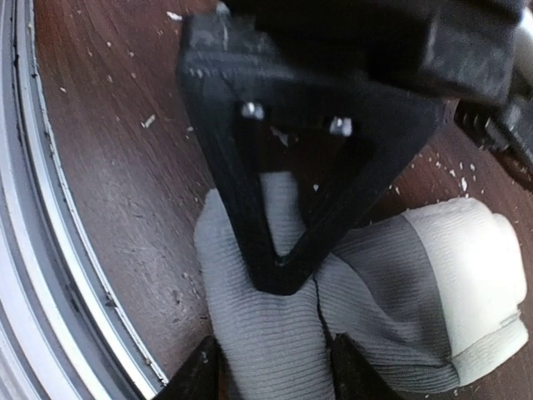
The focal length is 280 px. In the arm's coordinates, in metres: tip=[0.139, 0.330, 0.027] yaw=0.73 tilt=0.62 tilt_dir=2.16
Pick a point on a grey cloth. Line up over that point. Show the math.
Grey cloth: pixel (375, 291)
Spot straight below the gripper: (274, 349)
Offset right in the image ≈ 0.041 m
Offset up in the image ≈ 0.019 m
Image right, in the arm's axes = (cos(yaw), sin(yaw)) = (cos(0.73), sin(0.73)) = (0.745, 0.667)
Image up, in the arm's axes = (-sin(yaw), cos(yaw)) = (-0.667, 0.745)
Move = offset right × image right + offset up × image up = 0.041 × (0.745, 0.667) + 0.019 × (-0.667, 0.745) = (0.018, 0.042) m
Goal = tip + move = (0.139, 0.330) + (0.018, 0.042) = (0.157, 0.372) m
Length of the move = √(0.018² + 0.042²) = 0.046 m
Lined up to begin with (within 0.02 m)? 0.046 ≥ 0.02, so no
